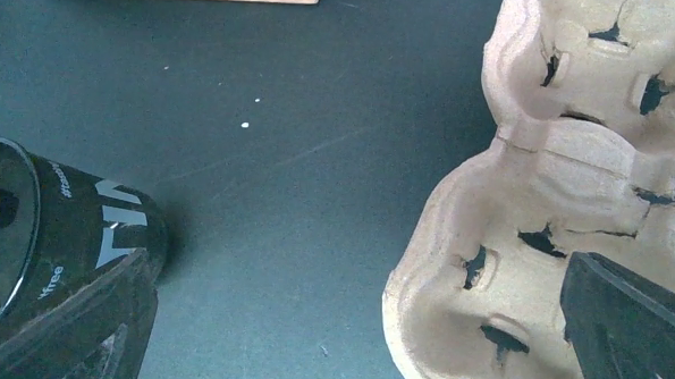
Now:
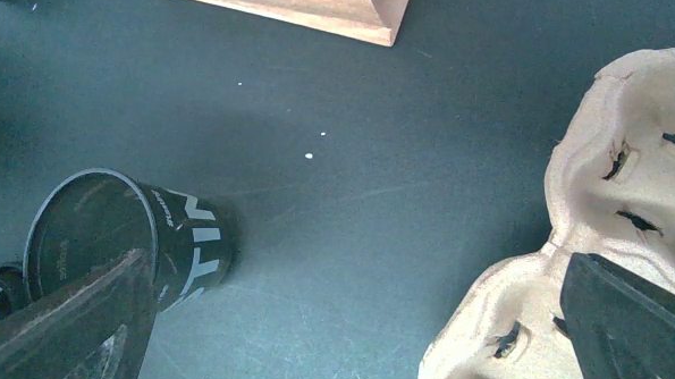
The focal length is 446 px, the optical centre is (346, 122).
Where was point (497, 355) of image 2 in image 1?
[467, 286]
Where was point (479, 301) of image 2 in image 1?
[434, 211]
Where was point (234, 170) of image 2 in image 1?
[166, 156]
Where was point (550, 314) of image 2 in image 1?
[514, 231]
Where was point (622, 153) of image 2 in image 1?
[554, 57]
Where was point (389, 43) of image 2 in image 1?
[314, 0]
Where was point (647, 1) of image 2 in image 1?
out of view
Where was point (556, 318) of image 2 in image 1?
[521, 233]
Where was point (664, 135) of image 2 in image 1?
[589, 34]
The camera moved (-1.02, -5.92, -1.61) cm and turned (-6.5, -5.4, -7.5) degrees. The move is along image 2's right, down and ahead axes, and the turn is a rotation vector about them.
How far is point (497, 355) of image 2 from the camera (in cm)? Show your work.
Match in image 1: (467, 286)
Lens distortion: small
Corrected for the turn = (467, 286) rotated by (6.5, 5.4, 7.5) degrees = (489, 251)
Disparity in y = 251 - 355 = -104 px
Pixels from centre = 251 - 122 = 129 px
Depth = (focal length * move down - pixels from centre * move ahead) / disparity = (446 * (-5.92) - 129 * (-1.61)) / (-104) = (-2640.32 - (-207.69)) / (-104) = -2432.63 / (-104) = 23.4 cm
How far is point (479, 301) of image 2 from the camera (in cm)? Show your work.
Match in image 1: (434, 211)
Lens distortion: small
Corrected for the turn = (434, 211) rotated by (6.5, 5.4, 7.5) degrees = (467, 174)
Disparity in y = 174 - 301 = -127 px
Pixels from centre = 174 - 122 = 52 px
Depth = (focal length * move down - pixels from centre * move ahead) / disparity = (446 * (-5.92) - 52 * (-1.61)) / (-127) = (-2640.32 - (-83.72)) / (-127) = -2556.6 / (-127) = 20.1 cm
